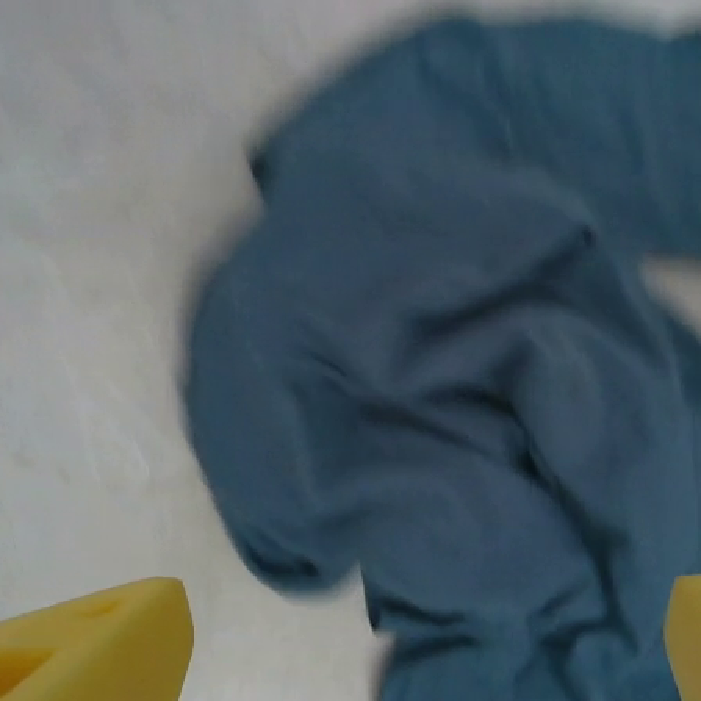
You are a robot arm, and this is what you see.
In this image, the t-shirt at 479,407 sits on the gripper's right.
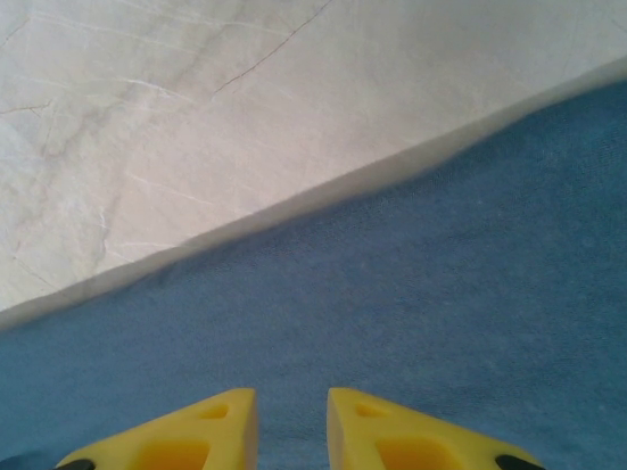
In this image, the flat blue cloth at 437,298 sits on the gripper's right.
